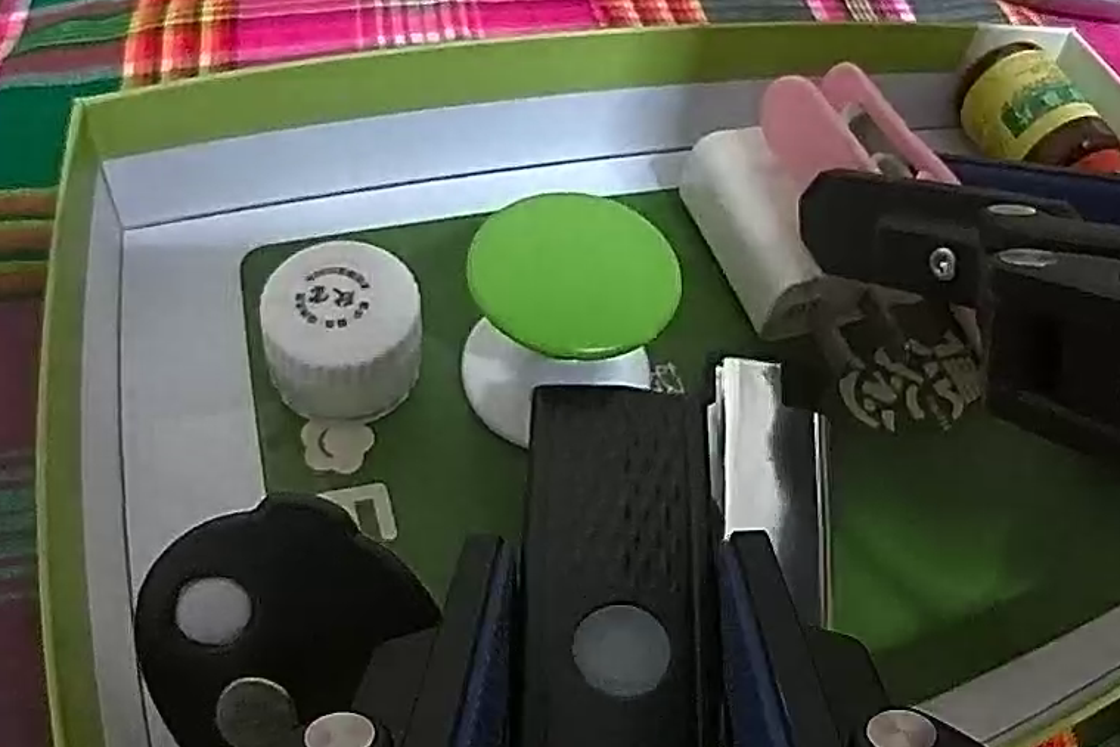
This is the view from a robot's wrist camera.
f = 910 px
right or left: where does the white block at (748,205) have to go to get to the green-topped knob?
Answer:
left
where is the white block at (748,205) relative to the green-rimmed box at (83,266) in camera left/right, up/down, forward/back terms? I need it in centimeters.
Answer:
right by 12; up by 1; forward by 4
State whether the white block at (748,205) lies to the right or left of the white cap bottle as seen in the image.
Answer:
right
